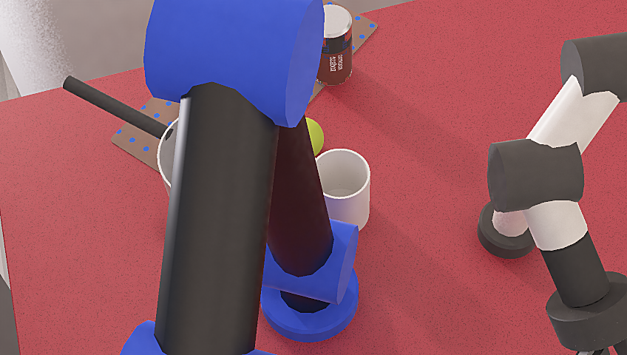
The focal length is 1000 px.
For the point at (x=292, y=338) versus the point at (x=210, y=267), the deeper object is the point at (x=292, y=338).
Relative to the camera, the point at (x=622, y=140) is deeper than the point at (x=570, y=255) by 2 ft.
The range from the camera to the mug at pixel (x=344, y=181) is 5 ft.
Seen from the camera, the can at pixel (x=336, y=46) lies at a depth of 5 ft.
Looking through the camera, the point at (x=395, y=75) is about 5 ft away.
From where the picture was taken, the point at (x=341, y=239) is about 4 ft away.
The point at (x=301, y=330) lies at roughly 4 ft from the camera.
